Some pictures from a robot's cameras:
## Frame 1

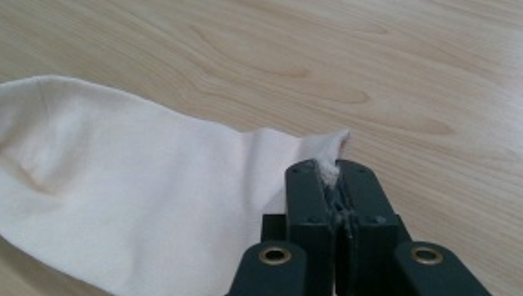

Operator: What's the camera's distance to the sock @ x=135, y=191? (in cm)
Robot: 16.6 centimetres.
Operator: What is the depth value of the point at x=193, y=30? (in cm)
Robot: 28.9 centimetres.
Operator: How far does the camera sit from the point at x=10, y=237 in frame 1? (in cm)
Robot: 16.7 centimetres.
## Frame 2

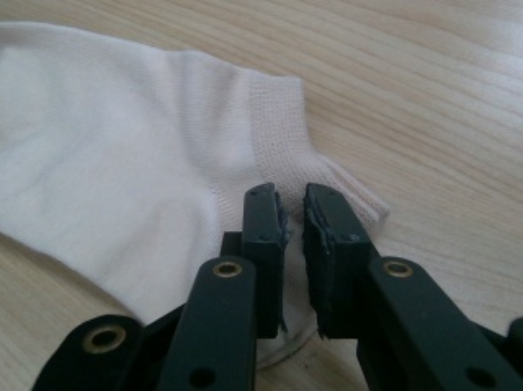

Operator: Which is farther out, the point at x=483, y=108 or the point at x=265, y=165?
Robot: The point at x=483, y=108.
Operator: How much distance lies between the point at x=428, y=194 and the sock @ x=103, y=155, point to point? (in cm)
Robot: 10.9 centimetres.
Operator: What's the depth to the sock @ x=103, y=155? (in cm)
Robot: 11.9 centimetres.
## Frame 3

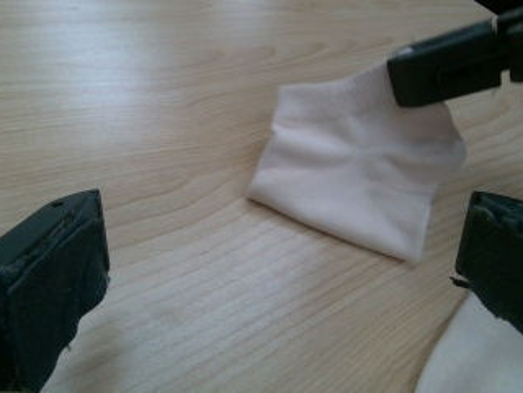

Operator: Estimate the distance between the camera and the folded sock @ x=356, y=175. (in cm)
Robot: 17.2 centimetres.
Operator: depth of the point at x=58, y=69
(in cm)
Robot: 17.8 centimetres.
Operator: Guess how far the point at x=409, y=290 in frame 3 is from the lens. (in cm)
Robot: 15.5 centimetres.
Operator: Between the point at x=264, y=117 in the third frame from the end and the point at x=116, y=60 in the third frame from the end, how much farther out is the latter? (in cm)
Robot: 4.9 centimetres.
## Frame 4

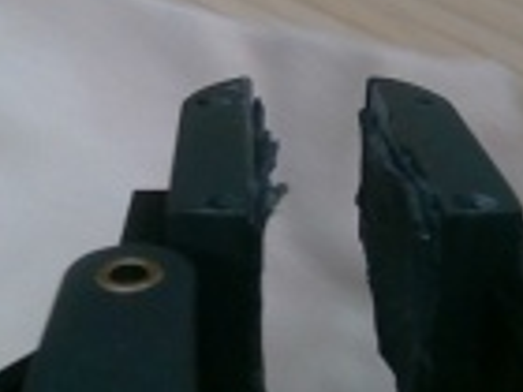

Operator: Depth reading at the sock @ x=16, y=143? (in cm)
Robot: 17.0 centimetres.
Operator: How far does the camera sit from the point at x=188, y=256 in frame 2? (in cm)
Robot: 9.9 centimetres.
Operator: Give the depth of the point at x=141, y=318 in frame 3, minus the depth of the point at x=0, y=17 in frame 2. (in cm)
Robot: -7.5 centimetres.
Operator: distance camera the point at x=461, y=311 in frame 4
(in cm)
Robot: 7.8 centimetres.
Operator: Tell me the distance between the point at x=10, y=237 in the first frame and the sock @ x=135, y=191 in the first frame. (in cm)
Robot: 5.4 centimetres.
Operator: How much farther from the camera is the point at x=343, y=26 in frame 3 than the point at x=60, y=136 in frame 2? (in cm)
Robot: 18.8 centimetres.
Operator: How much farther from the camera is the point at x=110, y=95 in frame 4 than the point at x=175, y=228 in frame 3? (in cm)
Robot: 3.3 centimetres.
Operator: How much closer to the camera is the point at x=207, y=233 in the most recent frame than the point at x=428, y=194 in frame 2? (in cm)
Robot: 4.2 centimetres.
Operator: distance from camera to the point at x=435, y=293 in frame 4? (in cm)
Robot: 7.7 centimetres.
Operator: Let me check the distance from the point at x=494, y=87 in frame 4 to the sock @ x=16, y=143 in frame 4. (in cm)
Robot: 9.9 centimetres.
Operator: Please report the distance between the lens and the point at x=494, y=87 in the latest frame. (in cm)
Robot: 15.9 centimetres.
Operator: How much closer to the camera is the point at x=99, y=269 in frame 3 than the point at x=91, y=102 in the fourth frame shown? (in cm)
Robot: 9.0 centimetres.
